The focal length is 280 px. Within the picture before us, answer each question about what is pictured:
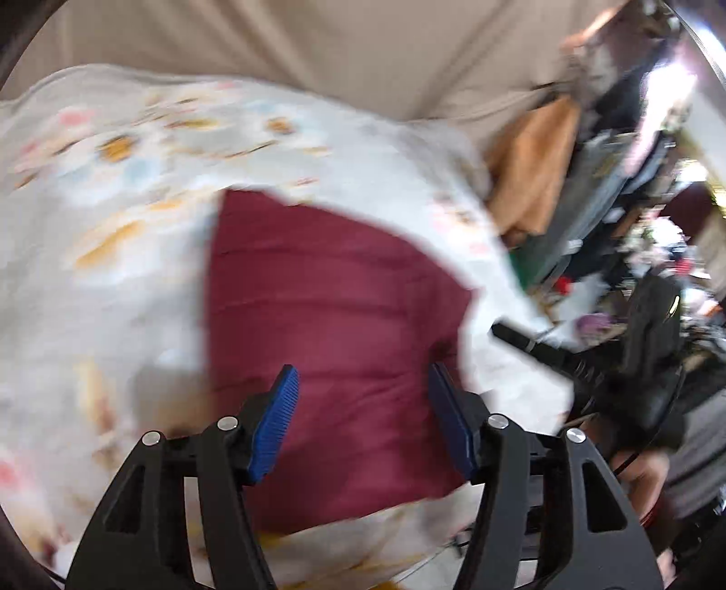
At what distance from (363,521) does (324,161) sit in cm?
56.1

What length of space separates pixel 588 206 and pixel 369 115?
2.650 ft

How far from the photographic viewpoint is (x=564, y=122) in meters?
0.55

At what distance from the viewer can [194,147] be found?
0.35 m

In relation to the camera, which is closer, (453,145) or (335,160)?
(335,160)

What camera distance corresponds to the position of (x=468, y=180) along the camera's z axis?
2.482 feet

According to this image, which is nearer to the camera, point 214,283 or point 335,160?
point 214,283

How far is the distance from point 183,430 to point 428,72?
32.16 inches

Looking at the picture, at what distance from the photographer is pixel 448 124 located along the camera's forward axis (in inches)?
26.09

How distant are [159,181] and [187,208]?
0.259 ft

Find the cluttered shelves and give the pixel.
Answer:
[635, 191]

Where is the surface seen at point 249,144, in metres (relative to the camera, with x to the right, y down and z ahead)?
(-0.193, -0.265, 0.400)

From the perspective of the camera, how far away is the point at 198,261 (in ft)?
0.93

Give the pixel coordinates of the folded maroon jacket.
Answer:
(336, 318)

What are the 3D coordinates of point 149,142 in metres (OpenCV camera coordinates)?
(-0.347, -0.255, 0.302)

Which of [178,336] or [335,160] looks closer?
[178,336]

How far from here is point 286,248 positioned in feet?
0.82

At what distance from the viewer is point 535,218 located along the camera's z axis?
2.504ft

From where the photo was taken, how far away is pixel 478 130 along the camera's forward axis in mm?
683
